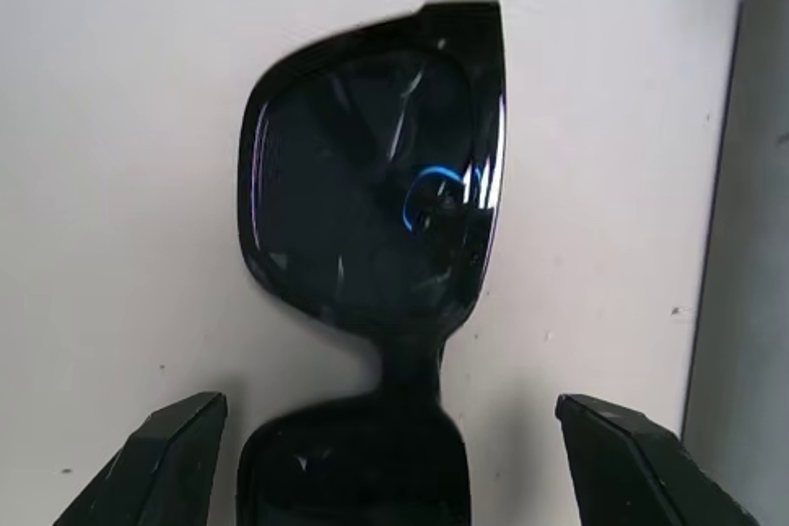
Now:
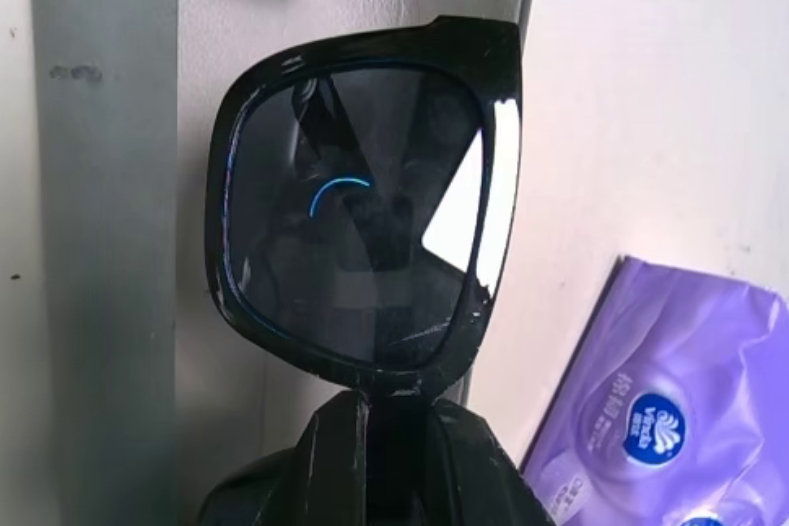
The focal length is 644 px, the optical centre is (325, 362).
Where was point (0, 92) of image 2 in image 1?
[706, 163]
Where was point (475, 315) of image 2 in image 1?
moved
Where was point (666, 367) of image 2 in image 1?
out of view
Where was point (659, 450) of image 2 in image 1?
out of view
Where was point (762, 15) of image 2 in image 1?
out of view
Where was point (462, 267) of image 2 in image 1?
moved
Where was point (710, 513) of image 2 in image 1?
out of view
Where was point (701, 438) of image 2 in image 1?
out of view
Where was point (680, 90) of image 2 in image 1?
out of view
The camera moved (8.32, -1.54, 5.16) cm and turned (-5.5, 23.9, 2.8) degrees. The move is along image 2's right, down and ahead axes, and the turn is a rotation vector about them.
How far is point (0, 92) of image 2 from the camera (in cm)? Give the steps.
Match in image 1: (706, 163)
Lens distortion: small
With the camera's turn undone = (706, 163) rotated by (5.5, -23.9, -2.8) degrees = (397, 114)
Parallax in x = 397 − 0 = 397 px
Pixels from centre = 397 − 325 = 72 px
Depth = (focal length × move right − pixels from centre × move ahead) / parallax = (644 × 8.32 − 72 × 5.16) / 397 = (5358.08 − 371.52) / 397 = 4986.56 / 397 = 12.6 cm
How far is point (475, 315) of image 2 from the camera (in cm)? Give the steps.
Match in image 1: it moved, so can't triangulate
Depth ≈ 11.4 cm
